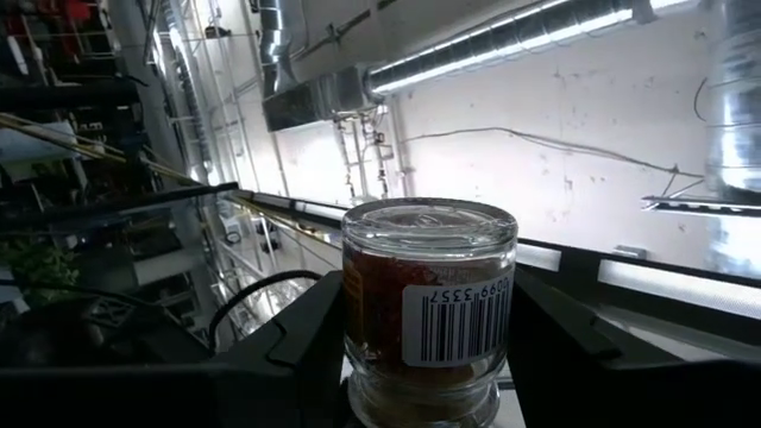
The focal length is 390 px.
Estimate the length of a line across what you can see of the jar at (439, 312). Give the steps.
Actual size ≈ 3.5 cm
Opposite edges: (347, 312), (508, 312)
Apparent size = 508 − 347 = 161 px
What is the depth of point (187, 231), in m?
5.058
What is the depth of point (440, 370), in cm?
7.8
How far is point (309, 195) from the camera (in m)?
3.478
